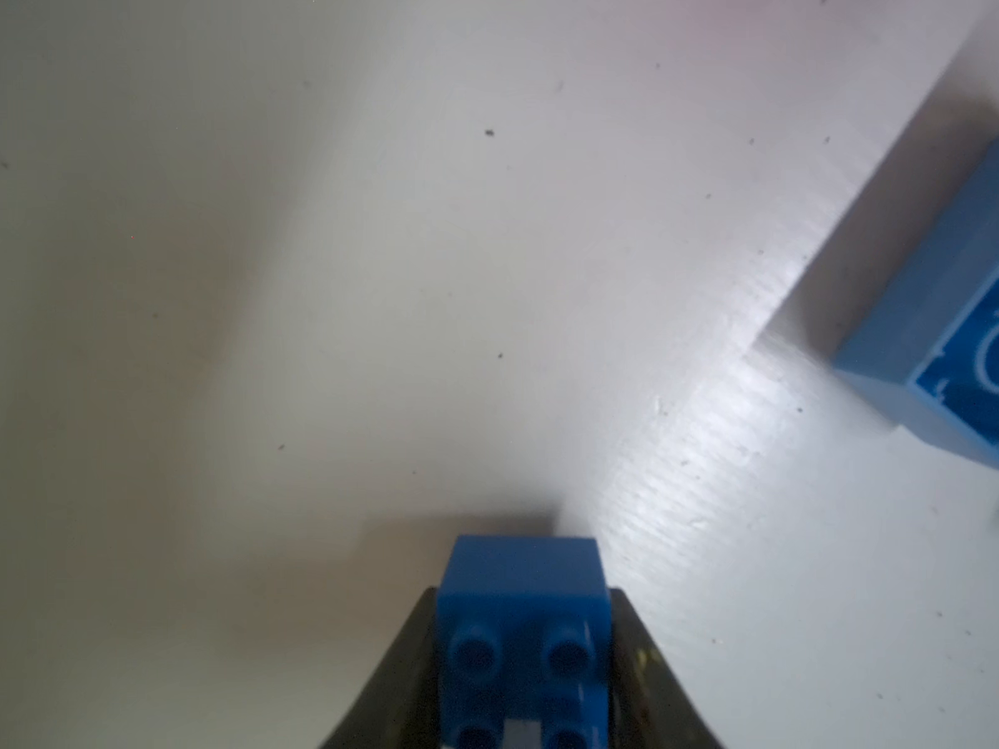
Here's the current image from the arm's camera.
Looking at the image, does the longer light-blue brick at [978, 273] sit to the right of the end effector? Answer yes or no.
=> yes
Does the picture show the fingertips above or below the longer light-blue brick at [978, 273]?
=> below
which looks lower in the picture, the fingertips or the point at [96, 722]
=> the point at [96, 722]
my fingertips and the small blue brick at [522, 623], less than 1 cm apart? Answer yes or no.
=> no
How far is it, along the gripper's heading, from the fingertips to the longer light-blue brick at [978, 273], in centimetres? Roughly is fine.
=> about 1 cm
